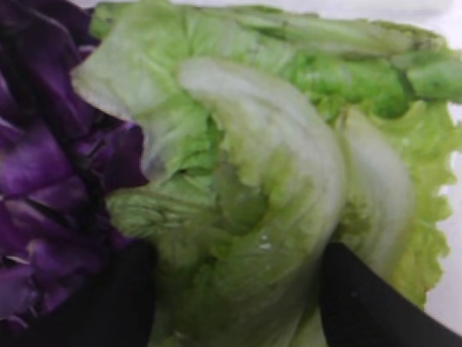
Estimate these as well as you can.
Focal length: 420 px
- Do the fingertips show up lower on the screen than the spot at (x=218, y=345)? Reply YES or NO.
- NO.
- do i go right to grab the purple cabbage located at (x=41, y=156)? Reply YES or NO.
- NO.
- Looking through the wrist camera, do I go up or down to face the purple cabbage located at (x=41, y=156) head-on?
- Up.
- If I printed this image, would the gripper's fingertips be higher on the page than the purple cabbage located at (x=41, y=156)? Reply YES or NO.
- NO.
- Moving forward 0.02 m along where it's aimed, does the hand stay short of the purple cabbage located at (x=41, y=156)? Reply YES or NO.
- NO.
